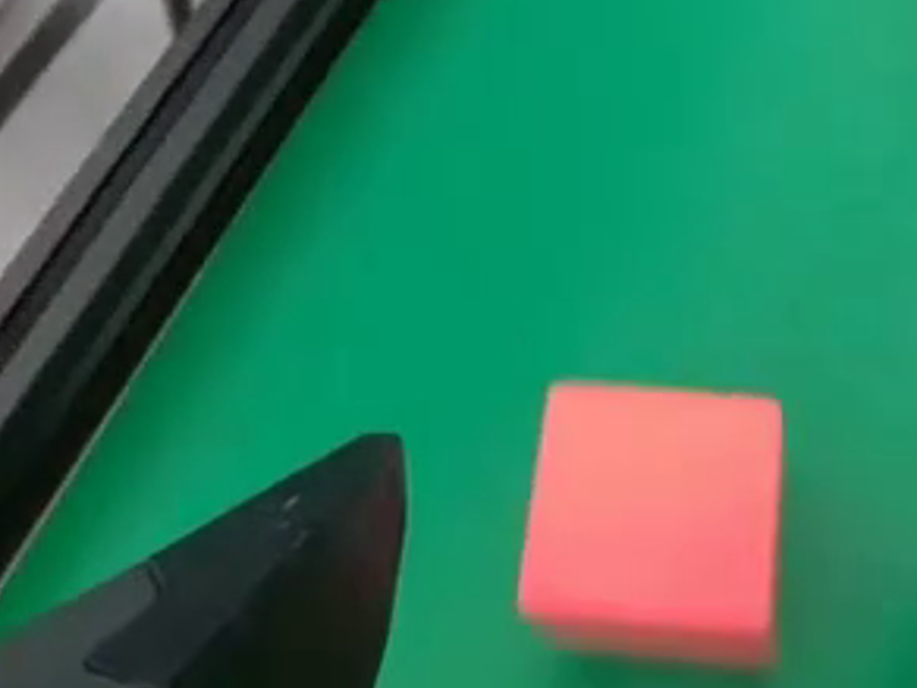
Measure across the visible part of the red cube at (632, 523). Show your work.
True size ~ 2.8 cm
Endpoints: (529, 516), (779, 534)
Size in the image = sqrt((779 - 529)**2 + (534 - 516)**2) = 251 px
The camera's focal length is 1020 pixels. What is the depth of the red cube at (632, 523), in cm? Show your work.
Distance = focal length * true size / size in the image = 1020 * 2.8 / 251 = 11.4 cm
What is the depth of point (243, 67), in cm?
18.3
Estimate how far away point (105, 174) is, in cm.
17.4
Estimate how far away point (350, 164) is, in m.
0.186
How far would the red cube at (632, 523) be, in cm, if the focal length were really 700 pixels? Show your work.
Distance = focal length * true size / size in the image = 700 * 2.8 / 251 = 7.8 cm
